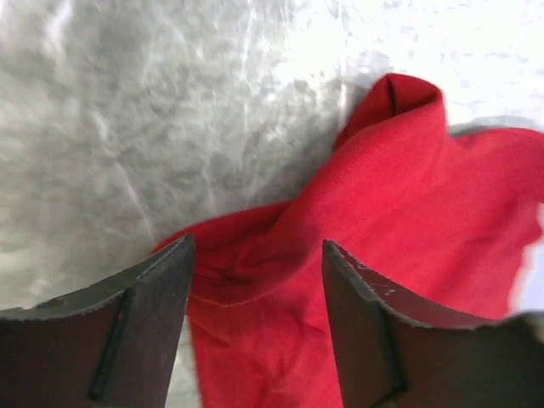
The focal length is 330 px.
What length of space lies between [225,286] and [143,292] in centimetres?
8.2

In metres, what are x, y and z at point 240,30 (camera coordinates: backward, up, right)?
(-0.145, 0.077, -0.013)

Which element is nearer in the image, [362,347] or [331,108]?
[362,347]

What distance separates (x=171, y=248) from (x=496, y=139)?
31.1 cm

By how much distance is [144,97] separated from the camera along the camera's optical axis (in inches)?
5.12

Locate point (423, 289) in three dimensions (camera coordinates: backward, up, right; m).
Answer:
(-0.321, -0.081, 0.149)

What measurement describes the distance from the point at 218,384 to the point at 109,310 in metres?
0.15

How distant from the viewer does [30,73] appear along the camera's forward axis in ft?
0.35

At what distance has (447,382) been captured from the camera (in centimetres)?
5.1

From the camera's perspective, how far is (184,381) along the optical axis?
0.612 feet

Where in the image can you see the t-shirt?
(409, 195)

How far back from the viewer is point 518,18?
0.29 metres

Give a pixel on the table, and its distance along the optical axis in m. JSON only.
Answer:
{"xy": [127, 127], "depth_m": 0.130}

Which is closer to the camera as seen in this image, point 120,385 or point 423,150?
point 120,385

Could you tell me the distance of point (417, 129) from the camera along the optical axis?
0.570 feet

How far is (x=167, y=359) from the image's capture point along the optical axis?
11.3 centimetres

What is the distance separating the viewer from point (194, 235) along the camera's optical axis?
0.16 meters

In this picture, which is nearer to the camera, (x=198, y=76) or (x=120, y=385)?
(x=120, y=385)

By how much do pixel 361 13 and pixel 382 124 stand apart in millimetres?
66
